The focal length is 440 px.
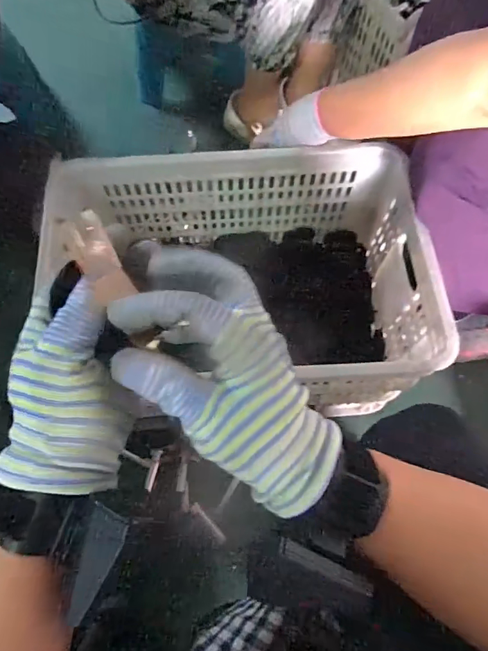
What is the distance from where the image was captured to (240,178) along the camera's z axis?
0.697 m

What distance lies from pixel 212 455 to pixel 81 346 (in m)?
0.092

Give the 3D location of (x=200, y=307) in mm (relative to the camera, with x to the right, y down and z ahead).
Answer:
(-22, -9, 225)

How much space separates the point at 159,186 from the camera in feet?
2.320

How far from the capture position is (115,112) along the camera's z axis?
3.790 feet

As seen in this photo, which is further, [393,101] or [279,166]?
[279,166]

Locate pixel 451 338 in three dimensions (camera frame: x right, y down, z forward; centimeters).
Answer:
(25.5, 1.6, 54.3)

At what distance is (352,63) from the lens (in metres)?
0.986

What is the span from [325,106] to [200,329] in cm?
50.3

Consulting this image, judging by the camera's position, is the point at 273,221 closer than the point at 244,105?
Yes

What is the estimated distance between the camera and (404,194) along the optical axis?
65.8 cm

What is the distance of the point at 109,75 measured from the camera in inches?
44.34

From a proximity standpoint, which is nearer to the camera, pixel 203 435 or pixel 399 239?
pixel 203 435

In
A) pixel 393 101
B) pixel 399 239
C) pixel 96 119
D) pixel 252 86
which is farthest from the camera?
pixel 96 119

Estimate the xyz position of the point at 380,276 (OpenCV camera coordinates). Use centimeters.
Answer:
(23.9, -8.6, 77.1)

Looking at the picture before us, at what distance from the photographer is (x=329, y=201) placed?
2.545 feet

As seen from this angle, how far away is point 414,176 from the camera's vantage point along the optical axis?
0.593 meters

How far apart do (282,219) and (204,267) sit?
58.5 cm

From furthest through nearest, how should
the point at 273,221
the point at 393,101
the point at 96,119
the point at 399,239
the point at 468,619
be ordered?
1. the point at 96,119
2. the point at 273,221
3. the point at 399,239
4. the point at 393,101
5. the point at 468,619

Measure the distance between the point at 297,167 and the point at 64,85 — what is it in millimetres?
783

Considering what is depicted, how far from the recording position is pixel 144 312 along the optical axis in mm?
228

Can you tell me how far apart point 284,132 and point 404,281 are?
0.970 feet

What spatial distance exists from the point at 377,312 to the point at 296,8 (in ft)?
1.704
